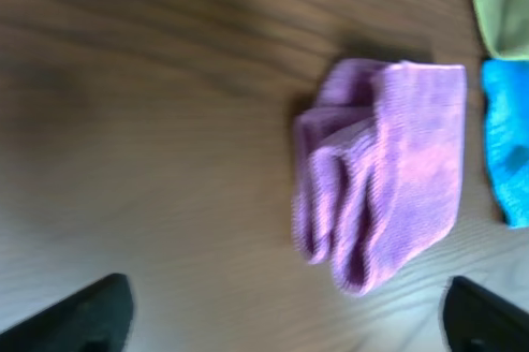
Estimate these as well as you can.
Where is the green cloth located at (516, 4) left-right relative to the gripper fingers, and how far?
229 mm right
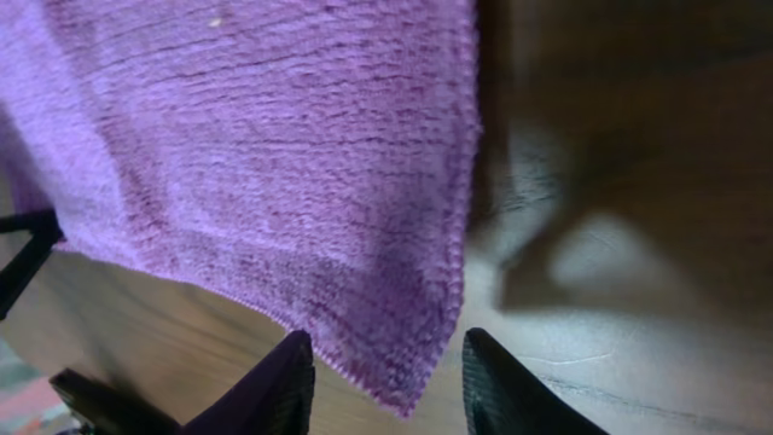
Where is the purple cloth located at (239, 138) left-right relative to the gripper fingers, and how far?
42 mm left
